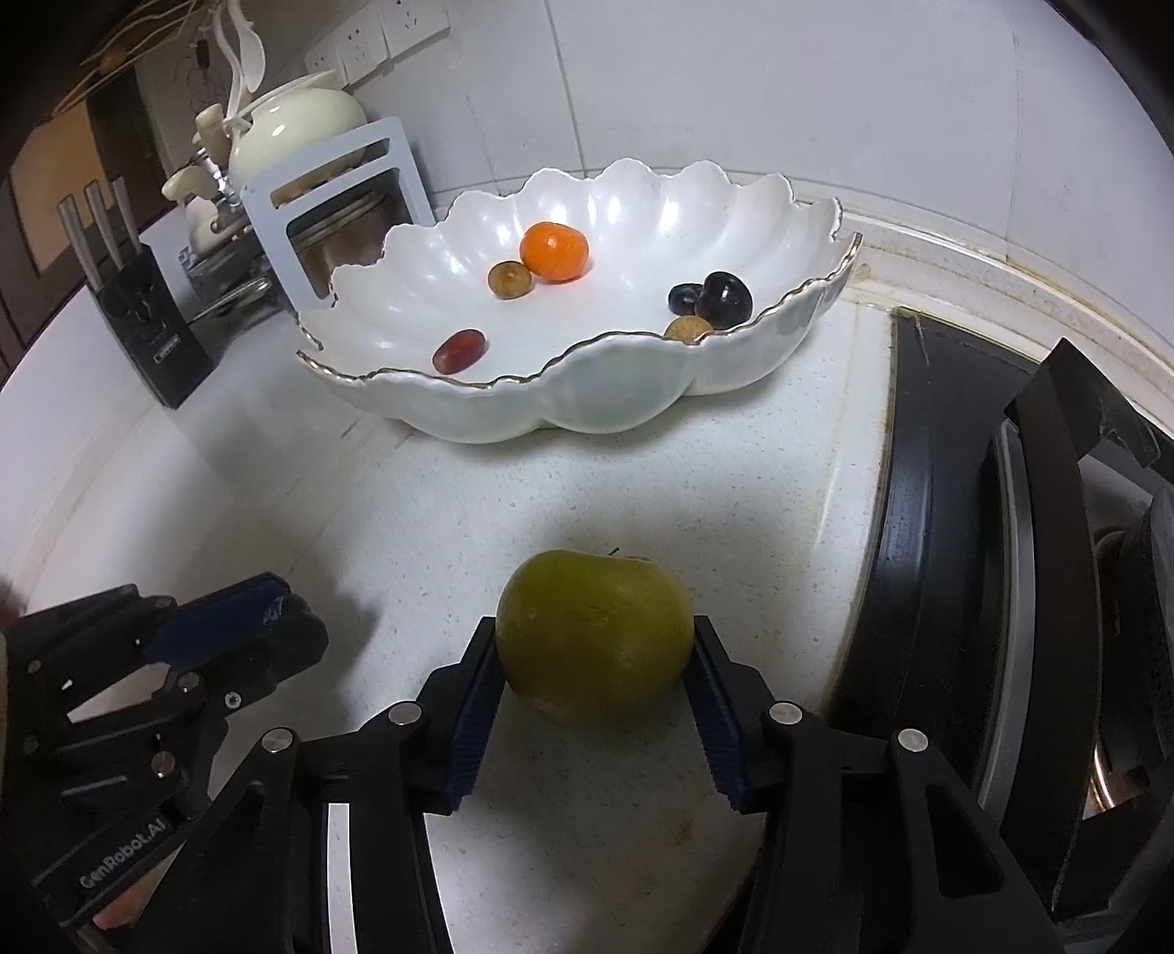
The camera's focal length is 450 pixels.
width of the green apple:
46 mm
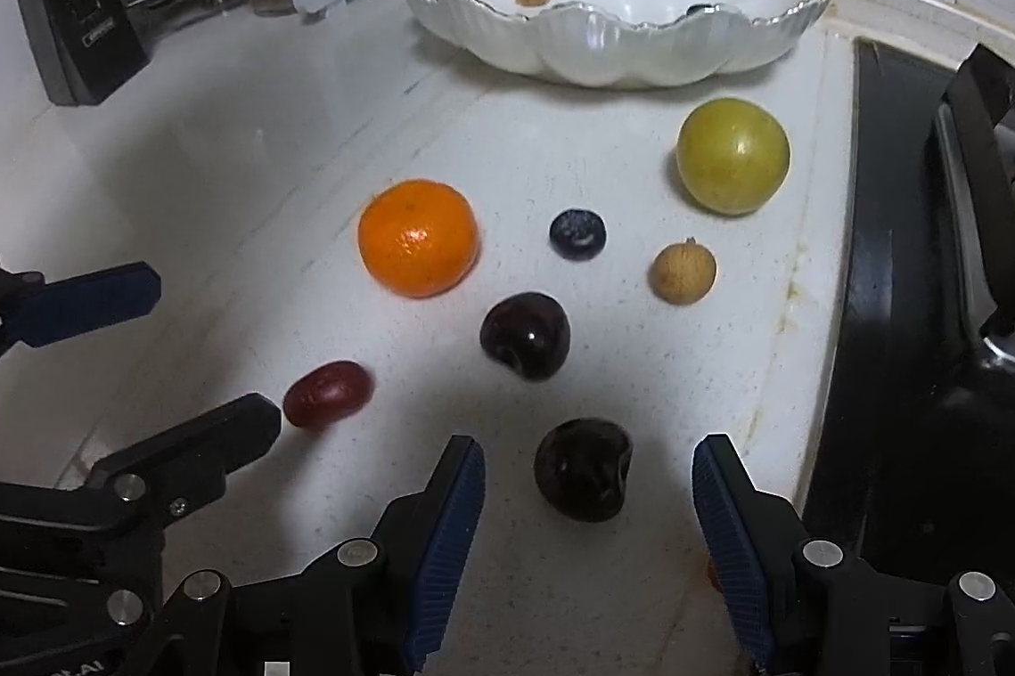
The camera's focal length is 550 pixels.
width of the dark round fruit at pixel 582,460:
26 mm
